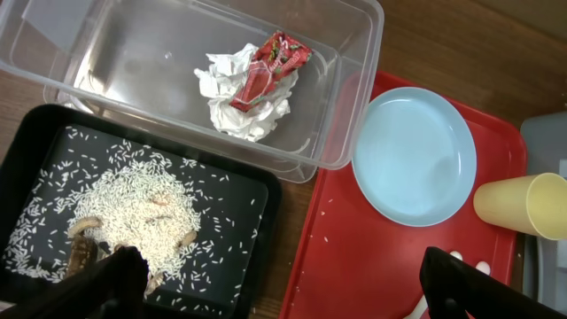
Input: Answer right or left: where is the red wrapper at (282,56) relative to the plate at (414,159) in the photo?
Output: Left.
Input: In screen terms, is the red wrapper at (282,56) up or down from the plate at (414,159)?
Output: Up.
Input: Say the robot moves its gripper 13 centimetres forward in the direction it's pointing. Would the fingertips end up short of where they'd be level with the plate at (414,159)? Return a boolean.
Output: True
